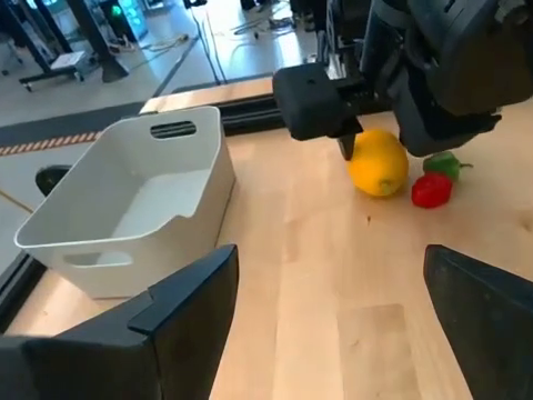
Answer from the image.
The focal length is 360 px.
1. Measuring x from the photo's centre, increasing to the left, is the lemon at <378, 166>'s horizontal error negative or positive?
Negative
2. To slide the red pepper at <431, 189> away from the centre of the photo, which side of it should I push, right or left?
Left
